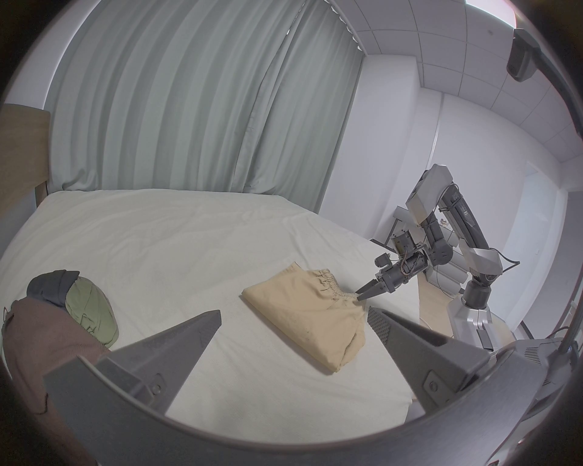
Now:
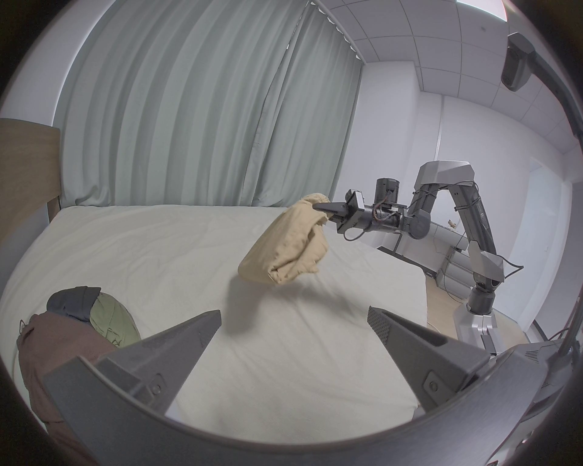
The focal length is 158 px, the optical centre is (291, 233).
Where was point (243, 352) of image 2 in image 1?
[226, 342]
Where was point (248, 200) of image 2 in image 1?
[240, 185]
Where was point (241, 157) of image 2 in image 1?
[234, 141]
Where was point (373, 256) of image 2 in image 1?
[365, 247]
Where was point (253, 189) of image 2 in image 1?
[245, 175]
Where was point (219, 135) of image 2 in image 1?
[211, 118]
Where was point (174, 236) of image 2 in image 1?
[159, 219]
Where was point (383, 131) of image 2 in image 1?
[380, 123]
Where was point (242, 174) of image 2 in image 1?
[234, 159]
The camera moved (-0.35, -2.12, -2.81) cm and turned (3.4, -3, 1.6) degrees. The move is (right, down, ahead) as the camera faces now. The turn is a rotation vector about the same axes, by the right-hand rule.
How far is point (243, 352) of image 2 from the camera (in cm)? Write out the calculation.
Match in image 1: (226, 342)
Lens distortion: too large to triangulate
Estimated depth: about 25.5 cm
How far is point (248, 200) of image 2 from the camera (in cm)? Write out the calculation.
Match in image 1: (240, 185)
Lens distortion: small
With the camera's turn undone = (240, 185) rotated by (-3.4, 3, -1.6) degrees = (249, 197)
Parallax in y = 197 - 200 = -3 px, too small to triangulate
Estimated depth: about 140.2 cm
